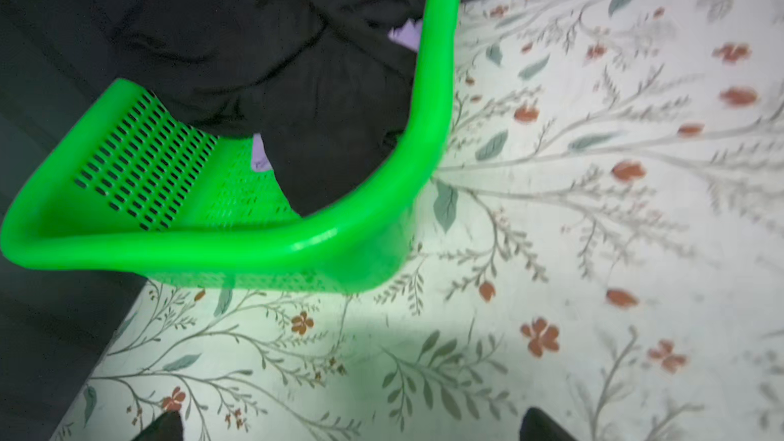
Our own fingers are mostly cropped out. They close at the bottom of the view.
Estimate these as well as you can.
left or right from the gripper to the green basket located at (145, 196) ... Left
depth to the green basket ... 27 cm
